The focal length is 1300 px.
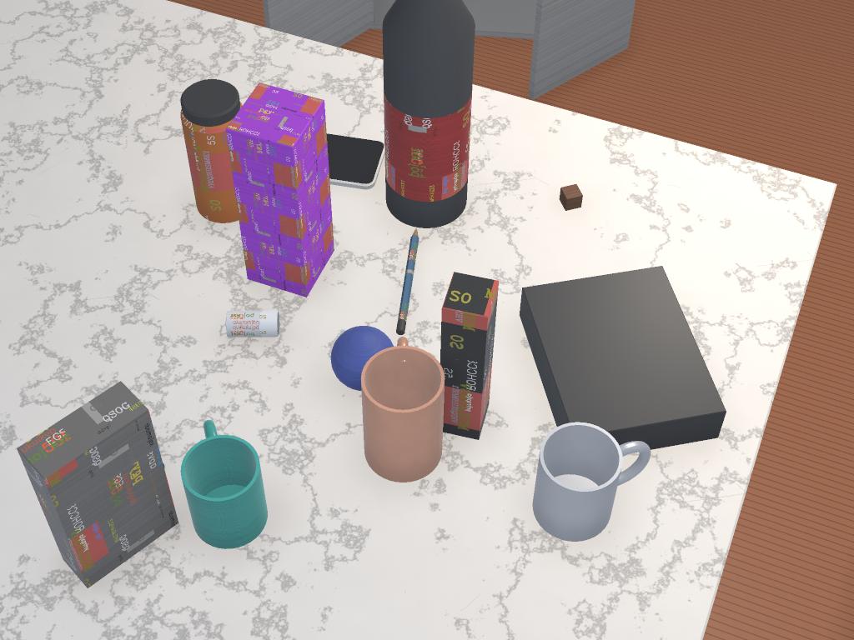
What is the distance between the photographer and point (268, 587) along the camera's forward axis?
3.650 feet

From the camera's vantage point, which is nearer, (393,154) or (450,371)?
(450,371)

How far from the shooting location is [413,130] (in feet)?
4.194

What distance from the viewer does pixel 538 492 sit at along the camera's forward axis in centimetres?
112.9

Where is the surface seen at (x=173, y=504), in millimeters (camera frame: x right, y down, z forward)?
(-220, 160, 1126)

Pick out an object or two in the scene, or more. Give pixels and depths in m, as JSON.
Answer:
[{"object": "jar", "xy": [210, 146], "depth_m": 1.291}, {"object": "box", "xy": [621, 358], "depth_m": 1.218}]

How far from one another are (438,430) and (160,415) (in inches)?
10.72

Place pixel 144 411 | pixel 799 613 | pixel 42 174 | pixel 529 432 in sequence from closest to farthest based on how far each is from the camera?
1. pixel 144 411
2. pixel 529 432
3. pixel 42 174
4. pixel 799 613

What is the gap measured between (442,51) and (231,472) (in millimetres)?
431

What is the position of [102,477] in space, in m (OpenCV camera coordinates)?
(-0.256, 0.124, 1.028)

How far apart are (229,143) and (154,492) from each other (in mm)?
324

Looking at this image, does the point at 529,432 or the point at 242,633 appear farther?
the point at 529,432

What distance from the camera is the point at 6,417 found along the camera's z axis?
48.11 inches

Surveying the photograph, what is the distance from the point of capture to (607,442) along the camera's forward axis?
1.122 m

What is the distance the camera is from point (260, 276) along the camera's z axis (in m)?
1.321

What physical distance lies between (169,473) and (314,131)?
1.119 feet

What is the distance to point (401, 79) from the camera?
1.236 m

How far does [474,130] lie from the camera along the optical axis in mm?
1481
